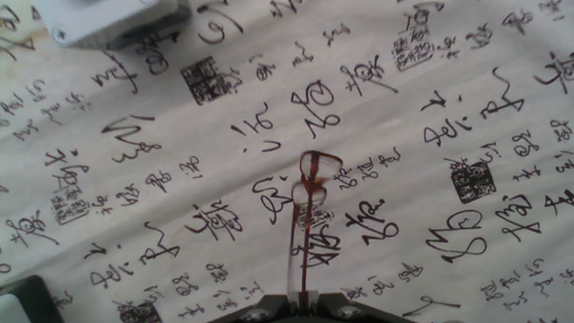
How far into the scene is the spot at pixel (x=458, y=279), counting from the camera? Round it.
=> I'd say 41 centimeters.
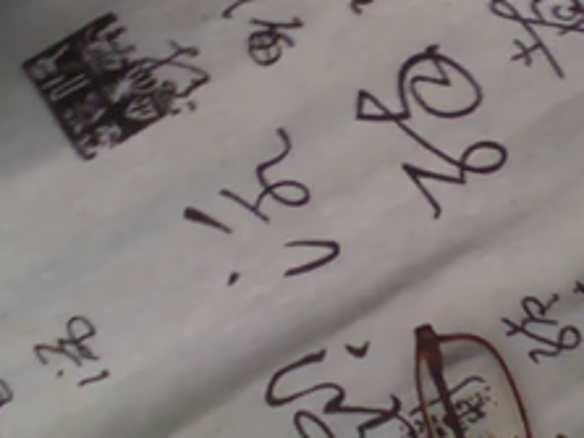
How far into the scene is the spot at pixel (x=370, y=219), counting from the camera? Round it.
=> I'd say 32 centimeters.
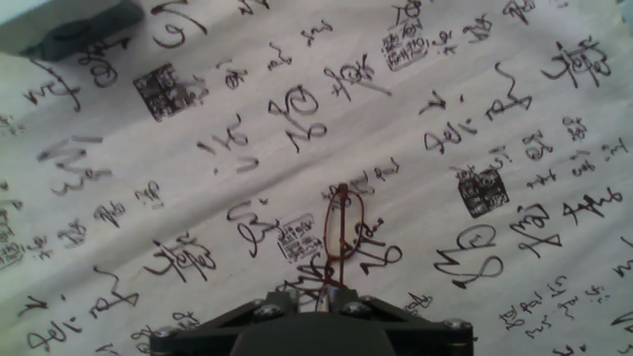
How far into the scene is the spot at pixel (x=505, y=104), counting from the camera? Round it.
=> I'd say 32 centimeters.
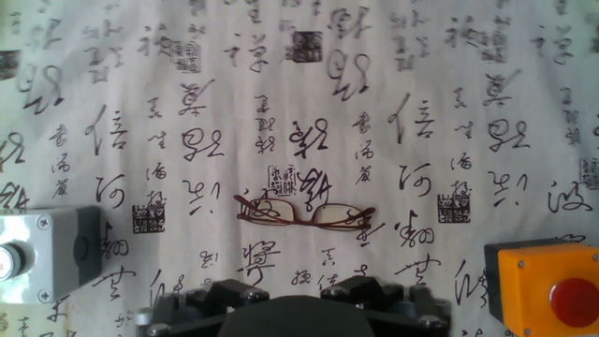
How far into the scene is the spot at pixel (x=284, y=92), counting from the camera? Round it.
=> I'd say 43 centimeters.
